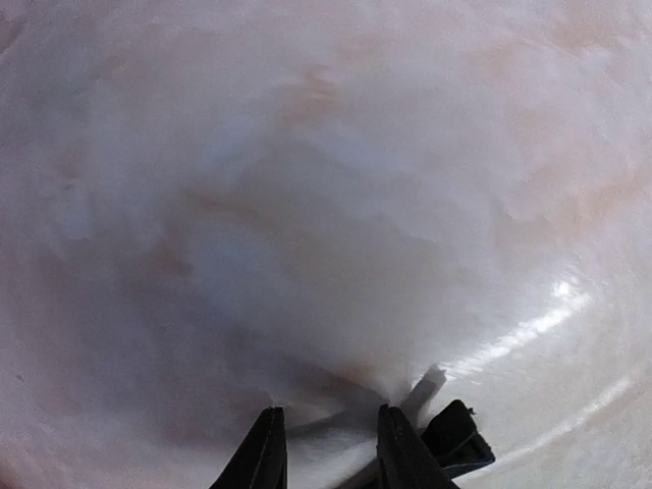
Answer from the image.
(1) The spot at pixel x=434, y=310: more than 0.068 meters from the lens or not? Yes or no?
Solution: yes
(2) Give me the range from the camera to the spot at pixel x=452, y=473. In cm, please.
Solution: 9.5 centimeters
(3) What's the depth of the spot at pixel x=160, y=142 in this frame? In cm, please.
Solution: 8.0 centimeters
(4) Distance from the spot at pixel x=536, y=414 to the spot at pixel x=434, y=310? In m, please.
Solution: 0.059 meters
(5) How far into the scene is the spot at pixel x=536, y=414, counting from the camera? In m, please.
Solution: 0.098 meters
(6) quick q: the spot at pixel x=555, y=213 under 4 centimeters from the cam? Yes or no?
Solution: no
